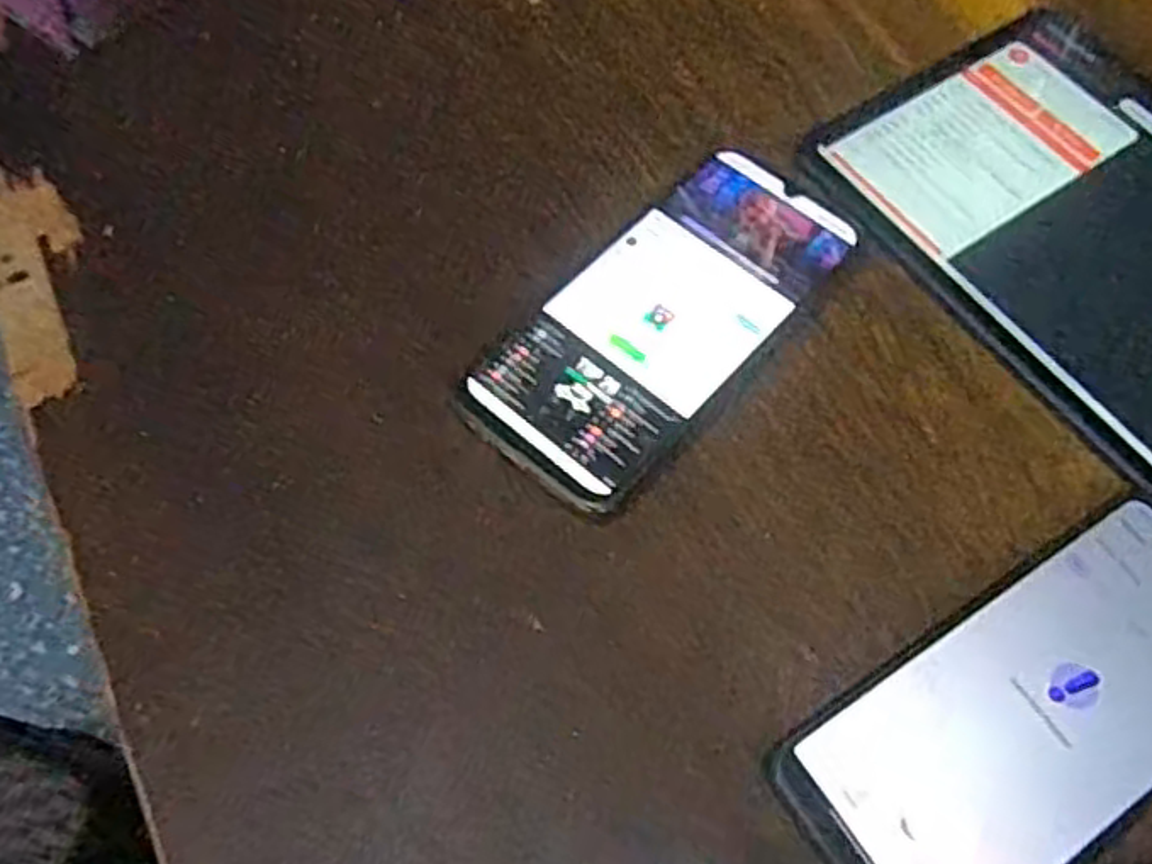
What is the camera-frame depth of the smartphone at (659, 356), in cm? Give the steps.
Edge pixels: (782, 178), (522, 467)
Actual size parallel to the image plane ~ 15.0 cm
Apparent size = sqrt((782 - 522)**2 + (467 - 178)**2) = 389 px
Focal length ~ 1000 px
Depth = focal length * actual size / apparent size = 1000 * 15.0 / 389 = 38.6 cm
